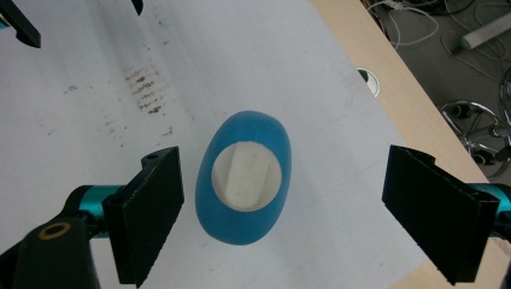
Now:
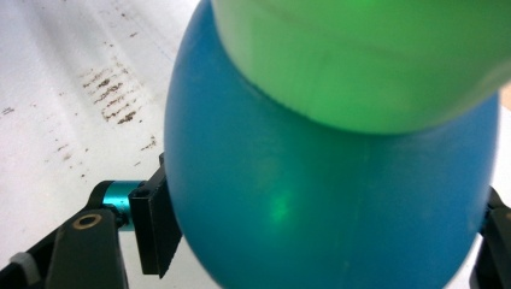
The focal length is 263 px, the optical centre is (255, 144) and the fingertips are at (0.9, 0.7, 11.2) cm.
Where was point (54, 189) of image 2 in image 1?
[102, 151]
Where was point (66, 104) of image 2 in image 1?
[113, 90]
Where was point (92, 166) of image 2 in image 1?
[128, 140]
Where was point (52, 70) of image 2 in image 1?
[104, 61]
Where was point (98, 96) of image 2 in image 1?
[136, 89]
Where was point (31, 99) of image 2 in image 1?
[89, 82]
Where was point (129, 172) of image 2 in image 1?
[152, 149]
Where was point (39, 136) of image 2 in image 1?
[93, 111]
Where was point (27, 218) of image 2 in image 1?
[82, 168]
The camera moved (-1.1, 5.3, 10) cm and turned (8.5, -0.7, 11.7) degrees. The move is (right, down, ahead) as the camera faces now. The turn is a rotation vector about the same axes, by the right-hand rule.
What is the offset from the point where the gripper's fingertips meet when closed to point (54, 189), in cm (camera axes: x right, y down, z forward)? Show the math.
Same point in image 1: (102, 151)
Lens distortion: small
With the camera's turn undone = (102, 151) rotated by (-8.5, 0.7, -11.7) degrees = (111, 221)
Shift in x = 111 − 54 = 57 px
Pixels from centre = 111 − 255 = -144 px
Depth = (focal length × move right − pixels from centre × move ahead) / shift = (263 × (-1.1) − (-144) × 10) / 57 = (-289.3 − (-1440)) / 57 = 1150.7 / 57 = 20.2 cm
Right of the camera ≈ -15.6 cm
Down from the camera ≈ 3.5 cm
Offset = (right, down, depth) − fingertips = (-15.6, 3.5, 20.2) − (0.9, 0.7, 11.2) = (-16.5, 2.8, 9.0) cm
Would the fingertips close on that exact spot? no
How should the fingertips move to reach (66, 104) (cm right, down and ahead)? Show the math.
Same point in image 1: (113, 90)
Lens distortion: small
With the camera's turn undone = (113, 90) rotated by (-8.5, 0.7, -11.7) degrees = (115, 159)
Shift in y = 159 − 104 = 55 px
Pixels from centre = 159 − 144 = 15 px
Depth = (focal length × move down − pixels from centre × move ahead) / shift = (263 × 5.3 − 15 × 10) / 55 = (1393.9 − 150) / 55 = 1243.9 / 55 = 22.6 cm
Right of the camera ≈ -16.4 cm
Down from the camera ≈ -3.5 cm
Offset = (right, down, depth) − fingertips = (-16.4, -3.5, 22.6) − (0.9, 0.7, 11.2) = (-17.3, -4.2, 11.4) cm
Would the fingertips close on that exact spot? no
